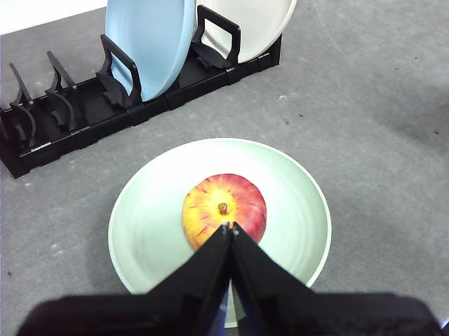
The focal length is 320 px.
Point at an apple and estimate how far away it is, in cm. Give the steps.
Pixel: (226, 199)
Endpoints: (182, 214), (265, 205)
Size in pixels = √((265 − 182)² + (214 − 205)²) = 83 px
Real size ≈ 7.7 cm
Distance = focal length × real size ÷ size in pixels = 320 × 7.7 ÷ 83 = 29.7 cm
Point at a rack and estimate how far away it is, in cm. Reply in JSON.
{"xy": [55, 124], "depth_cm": 40.4}
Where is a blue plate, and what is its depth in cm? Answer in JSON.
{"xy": [151, 29], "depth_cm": 41.7}
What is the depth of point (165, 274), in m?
0.277
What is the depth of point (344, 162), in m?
0.363
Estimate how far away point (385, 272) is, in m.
0.276
